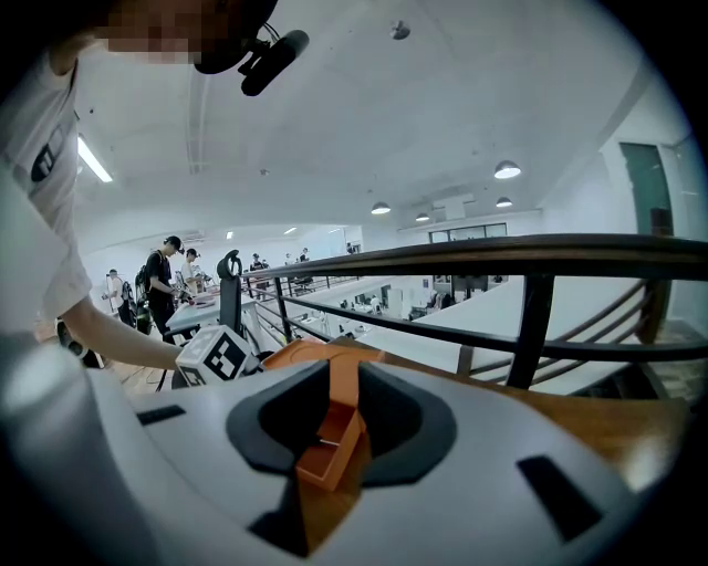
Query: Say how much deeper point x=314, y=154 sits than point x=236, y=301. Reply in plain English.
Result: The front-to-back separation from point x=236, y=301 back to point x=314, y=154 is 186 centimeters.
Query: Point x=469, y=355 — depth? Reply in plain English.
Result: Point x=469, y=355 appears at a camera distance of 141 centimeters.
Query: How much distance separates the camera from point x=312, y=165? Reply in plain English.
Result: As far as I can tell, point x=312, y=165 is 285 centimeters from the camera.
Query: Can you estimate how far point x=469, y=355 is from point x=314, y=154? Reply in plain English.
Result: The 3D distance between point x=314, y=154 and point x=469, y=355 comes to 379 centimeters.
